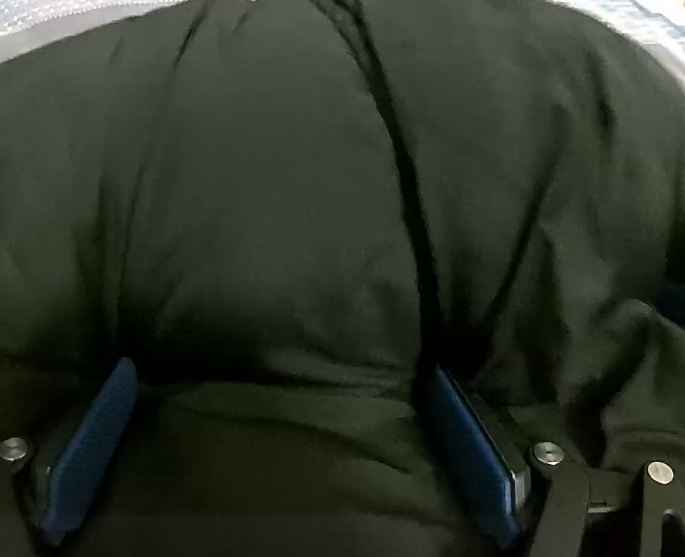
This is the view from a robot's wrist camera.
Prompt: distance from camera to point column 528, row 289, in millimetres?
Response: 103 millimetres

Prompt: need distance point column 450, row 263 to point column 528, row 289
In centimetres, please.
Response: 2.2 centimetres

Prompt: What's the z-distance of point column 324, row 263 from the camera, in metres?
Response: 0.097 metres

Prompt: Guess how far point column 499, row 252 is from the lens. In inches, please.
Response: 4.1 inches

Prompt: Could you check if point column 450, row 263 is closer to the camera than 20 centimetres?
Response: yes

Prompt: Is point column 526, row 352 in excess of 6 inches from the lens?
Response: no

